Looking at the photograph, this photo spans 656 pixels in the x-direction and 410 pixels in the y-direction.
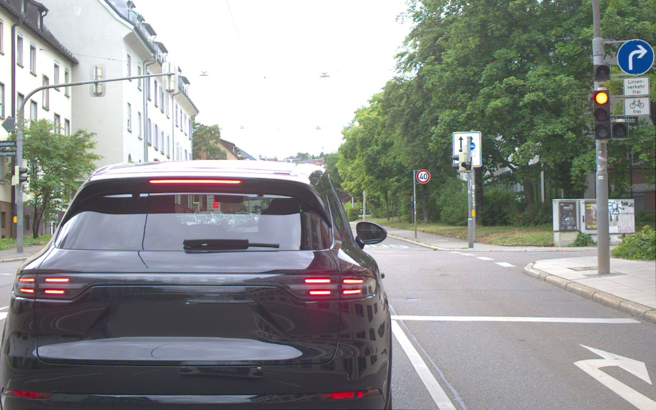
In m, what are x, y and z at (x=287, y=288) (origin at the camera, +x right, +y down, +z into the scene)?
(-0.17, 0.40, 5.36)

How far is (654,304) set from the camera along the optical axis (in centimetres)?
1499

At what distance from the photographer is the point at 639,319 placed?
1439cm

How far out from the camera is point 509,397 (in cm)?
877

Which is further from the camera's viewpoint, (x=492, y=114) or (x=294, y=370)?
(x=492, y=114)

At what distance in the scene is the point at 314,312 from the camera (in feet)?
17.6

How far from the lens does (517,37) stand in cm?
4383

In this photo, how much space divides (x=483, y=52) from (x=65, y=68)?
28312mm

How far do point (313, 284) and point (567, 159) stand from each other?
36485 millimetres

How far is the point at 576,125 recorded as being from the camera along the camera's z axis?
40.3m

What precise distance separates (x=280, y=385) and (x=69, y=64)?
61771mm

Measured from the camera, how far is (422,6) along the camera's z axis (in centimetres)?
5458

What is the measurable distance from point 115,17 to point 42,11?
6178mm

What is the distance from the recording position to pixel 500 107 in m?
41.2

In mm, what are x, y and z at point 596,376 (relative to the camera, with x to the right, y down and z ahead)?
(2277, 1462, 9842)

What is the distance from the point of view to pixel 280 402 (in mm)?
5302

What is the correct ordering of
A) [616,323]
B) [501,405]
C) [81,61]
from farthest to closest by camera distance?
[81,61] → [616,323] → [501,405]

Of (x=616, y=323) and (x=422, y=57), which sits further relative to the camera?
(x=422, y=57)

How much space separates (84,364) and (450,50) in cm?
4811

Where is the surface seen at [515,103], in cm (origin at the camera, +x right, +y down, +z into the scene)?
(659, -337, 4076)

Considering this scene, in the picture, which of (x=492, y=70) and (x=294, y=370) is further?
(x=492, y=70)

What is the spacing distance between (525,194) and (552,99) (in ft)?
74.5

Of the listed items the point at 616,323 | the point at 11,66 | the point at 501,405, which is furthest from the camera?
the point at 11,66
